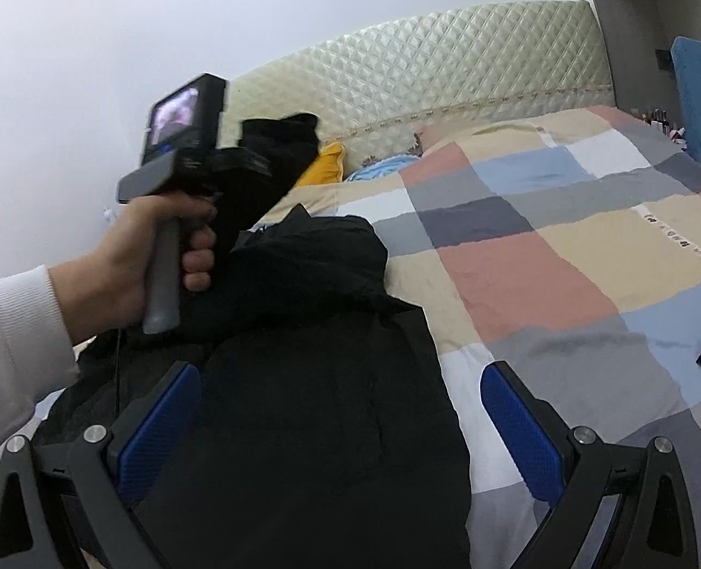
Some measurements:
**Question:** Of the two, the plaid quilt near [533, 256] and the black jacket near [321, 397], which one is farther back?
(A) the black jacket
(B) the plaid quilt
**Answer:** B

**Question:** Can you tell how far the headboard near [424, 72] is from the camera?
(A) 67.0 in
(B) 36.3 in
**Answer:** B

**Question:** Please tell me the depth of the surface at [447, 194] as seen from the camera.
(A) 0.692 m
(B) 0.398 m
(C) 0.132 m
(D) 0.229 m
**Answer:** A

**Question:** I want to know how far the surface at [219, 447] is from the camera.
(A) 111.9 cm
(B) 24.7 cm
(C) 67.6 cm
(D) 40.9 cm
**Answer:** B

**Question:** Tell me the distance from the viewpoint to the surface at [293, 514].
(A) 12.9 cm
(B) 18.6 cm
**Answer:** B

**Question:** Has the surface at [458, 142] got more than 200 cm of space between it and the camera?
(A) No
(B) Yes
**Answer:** A

